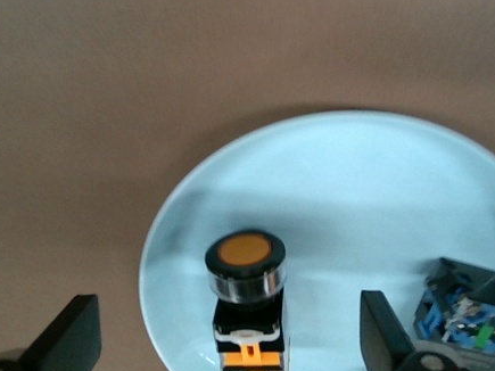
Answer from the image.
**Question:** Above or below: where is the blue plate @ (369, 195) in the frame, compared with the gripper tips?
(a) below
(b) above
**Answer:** b

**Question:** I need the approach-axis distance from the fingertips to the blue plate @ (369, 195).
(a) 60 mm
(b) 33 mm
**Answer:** b

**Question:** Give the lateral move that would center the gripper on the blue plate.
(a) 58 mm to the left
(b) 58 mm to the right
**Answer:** b

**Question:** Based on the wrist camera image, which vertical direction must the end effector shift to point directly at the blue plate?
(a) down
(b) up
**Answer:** b

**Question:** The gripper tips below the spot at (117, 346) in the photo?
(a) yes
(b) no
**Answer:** b

